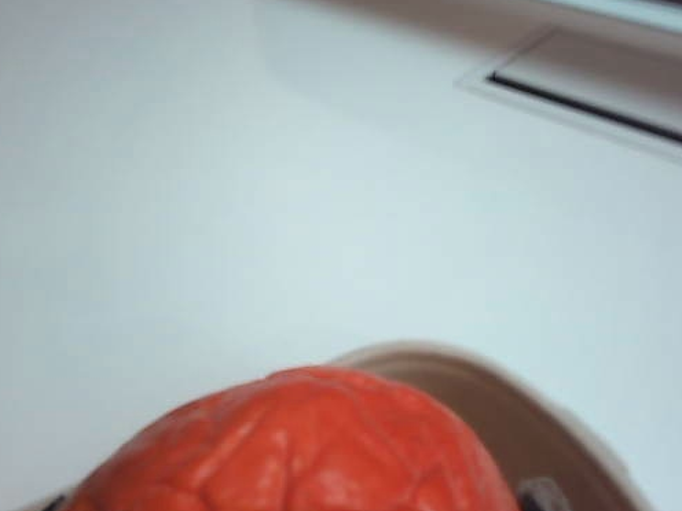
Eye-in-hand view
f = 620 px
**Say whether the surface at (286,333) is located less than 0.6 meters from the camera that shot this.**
yep

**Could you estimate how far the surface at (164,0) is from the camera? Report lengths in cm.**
roughly 56.3 centimeters

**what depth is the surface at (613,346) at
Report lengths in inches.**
roughly 9.5 inches

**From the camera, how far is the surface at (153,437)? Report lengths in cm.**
roughly 9.0 centimeters

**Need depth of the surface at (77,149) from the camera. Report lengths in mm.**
roughly 384 millimeters

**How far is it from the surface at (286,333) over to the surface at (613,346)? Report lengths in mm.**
roughly 130 millimeters

